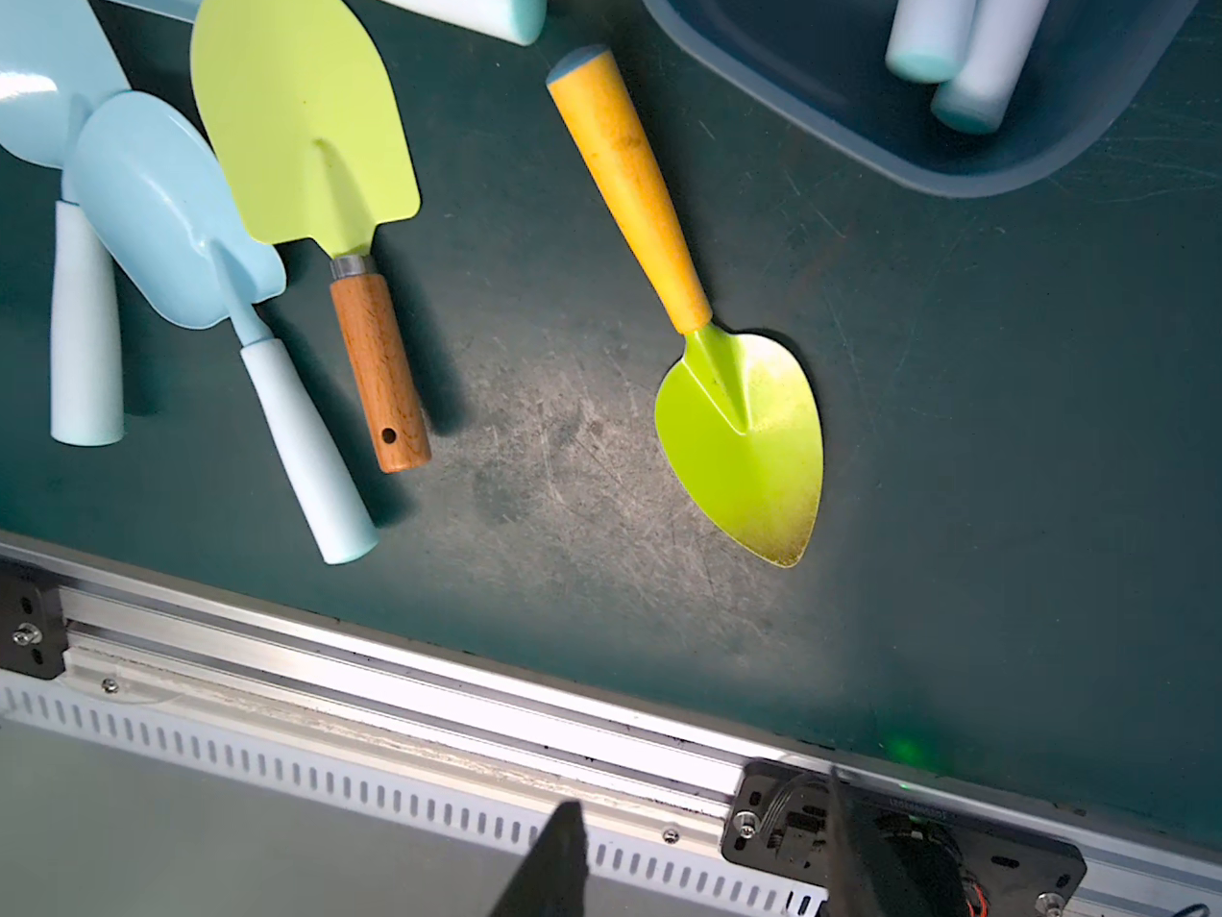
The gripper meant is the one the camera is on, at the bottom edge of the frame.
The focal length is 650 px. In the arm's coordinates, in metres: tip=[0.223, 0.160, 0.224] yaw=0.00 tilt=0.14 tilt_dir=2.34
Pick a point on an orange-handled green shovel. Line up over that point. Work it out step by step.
Orange-handled green shovel: pixel (734, 404)
Spot straight below the gripper: (753, 425)
Gap right in the image ~ -0.009 m
Gap up in the image ~ 0.009 m
Image right, in the arm's axes = (cos(yaw), sin(yaw)) = (cos(0.00), sin(0.00)) = (1.000, 0.000)
Image up, in the arm's axes = (-sin(yaw), cos(yaw)) = (0.000, 1.000)
Move = gap right * image right + gap up * image up = -0.009 * (1.000, 0.000) + 0.009 * (0.000, 1.000) = (-0.009, 0.009) m
Target = tip + move = (0.223, 0.160) + (-0.009, 0.009) = (0.214, 0.169) m
Length of the move = sqrt((-0.009)**2 + 0.009**2) = 0.013 m
Lined up to begin with (within 0.02 m)? 0.013 < 0.02, so yes
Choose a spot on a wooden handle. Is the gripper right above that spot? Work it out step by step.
Wooden handle: pixel (587, 87)
Spot straight below the gripper: (753, 425)
Gap right in the image ~ -0.060 m
Gap up in the image ~ 0.120 m
Image right, in the arm's axes = (cos(yaw), sin(yaw)) = (cos(0.00), sin(0.00)) = (1.000, 0.000)
Image up, in the arm's axes = (-sin(yaw), cos(yaw)) = (0.000, 1.000)
Move = gap right * image right + gap up * image up = -0.060 * (1.000, 0.000) + 0.120 * (0.000, 1.000) = (-0.060, 0.120) m
Target = tip + move = (0.223, 0.160) + (-0.060, 0.120) = (0.163, 0.280) m
Length of the move = sqrt((-0.060)**2 + 0.120**2) = 0.134 m
Lined up (within 0.02 m)? 0.134 >= 0.02, so no
